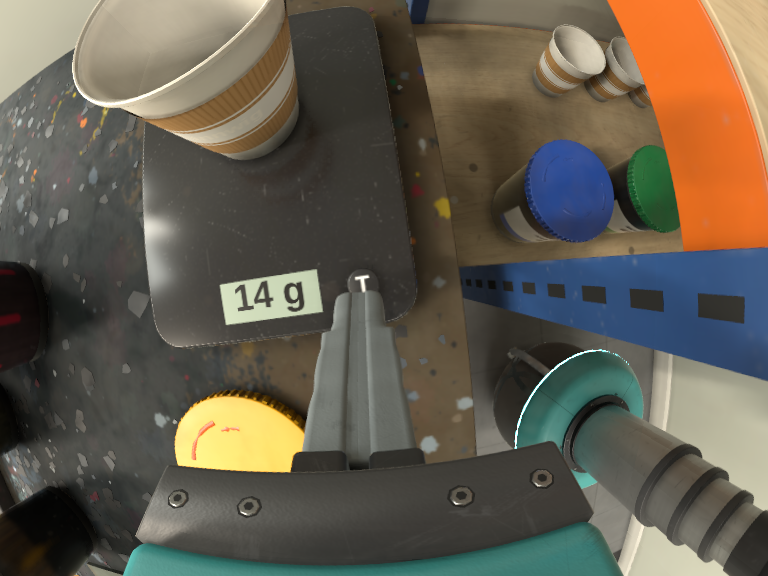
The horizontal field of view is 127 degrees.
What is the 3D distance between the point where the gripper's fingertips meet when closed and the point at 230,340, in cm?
8.6

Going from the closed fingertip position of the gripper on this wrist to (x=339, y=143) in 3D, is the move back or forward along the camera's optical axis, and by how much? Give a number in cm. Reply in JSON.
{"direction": "forward", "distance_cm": 2.2}

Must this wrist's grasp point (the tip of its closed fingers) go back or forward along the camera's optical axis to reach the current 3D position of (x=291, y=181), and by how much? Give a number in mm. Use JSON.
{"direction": "forward", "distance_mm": 21}

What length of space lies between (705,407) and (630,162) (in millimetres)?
1059

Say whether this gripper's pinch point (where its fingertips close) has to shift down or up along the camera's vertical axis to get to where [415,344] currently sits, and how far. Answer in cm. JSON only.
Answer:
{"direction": "down", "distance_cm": 2.6}

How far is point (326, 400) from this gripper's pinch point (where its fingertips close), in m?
0.079

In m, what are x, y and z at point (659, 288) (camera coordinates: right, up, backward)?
(0.103, 0.000, -0.101)

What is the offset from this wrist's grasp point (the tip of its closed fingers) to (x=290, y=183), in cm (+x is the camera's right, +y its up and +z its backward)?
(-4.2, 7.0, -2.1)

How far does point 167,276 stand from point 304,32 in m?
0.184

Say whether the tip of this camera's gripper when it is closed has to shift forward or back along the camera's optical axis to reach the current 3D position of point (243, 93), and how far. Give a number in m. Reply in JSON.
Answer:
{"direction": "back", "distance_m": 0.059}

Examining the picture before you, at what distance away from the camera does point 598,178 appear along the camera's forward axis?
12.53 inches

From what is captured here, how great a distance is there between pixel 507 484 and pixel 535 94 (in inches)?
23.04

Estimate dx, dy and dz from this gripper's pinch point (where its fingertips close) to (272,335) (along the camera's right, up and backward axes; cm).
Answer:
(-5.3, -1.8, -2.5)

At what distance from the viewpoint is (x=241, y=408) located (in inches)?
7.80

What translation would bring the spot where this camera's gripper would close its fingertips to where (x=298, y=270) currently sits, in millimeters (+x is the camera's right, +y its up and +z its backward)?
(-37, 19, -24)

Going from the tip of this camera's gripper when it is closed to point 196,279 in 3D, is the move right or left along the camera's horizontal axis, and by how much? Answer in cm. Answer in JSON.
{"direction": "left", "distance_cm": 10.2}

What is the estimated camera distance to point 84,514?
20.5 cm

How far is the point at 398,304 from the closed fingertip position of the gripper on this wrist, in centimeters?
3.3

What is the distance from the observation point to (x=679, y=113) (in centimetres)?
7.5

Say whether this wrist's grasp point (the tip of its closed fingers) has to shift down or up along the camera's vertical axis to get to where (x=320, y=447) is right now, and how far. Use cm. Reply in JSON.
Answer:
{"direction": "down", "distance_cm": 2.8}
